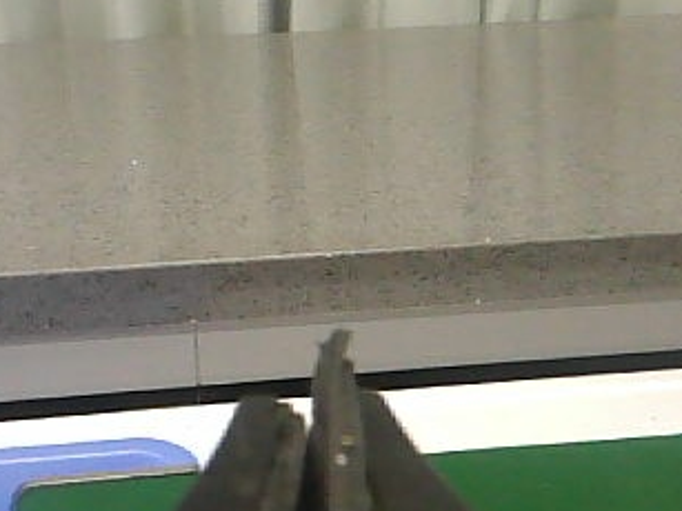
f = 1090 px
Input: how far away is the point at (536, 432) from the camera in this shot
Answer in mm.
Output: About 639 millimetres from the camera.
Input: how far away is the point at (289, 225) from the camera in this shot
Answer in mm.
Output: About 677 millimetres from the camera.
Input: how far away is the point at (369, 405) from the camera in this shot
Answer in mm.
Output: About 108 millimetres from the camera.
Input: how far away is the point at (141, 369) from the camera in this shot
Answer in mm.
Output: About 646 millimetres from the camera.
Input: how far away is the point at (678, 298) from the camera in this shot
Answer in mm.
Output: About 687 millimetres from the camera.
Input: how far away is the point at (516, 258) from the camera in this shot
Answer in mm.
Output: About 659 millimetres from the camera.
